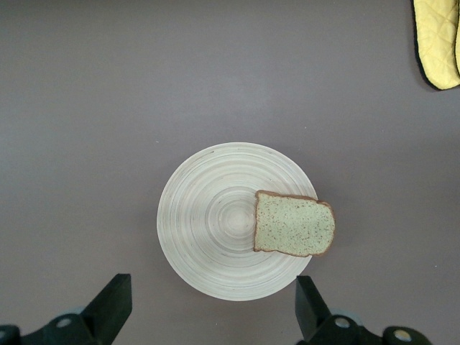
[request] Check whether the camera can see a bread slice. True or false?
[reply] True
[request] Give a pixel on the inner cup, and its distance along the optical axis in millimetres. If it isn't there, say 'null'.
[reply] null
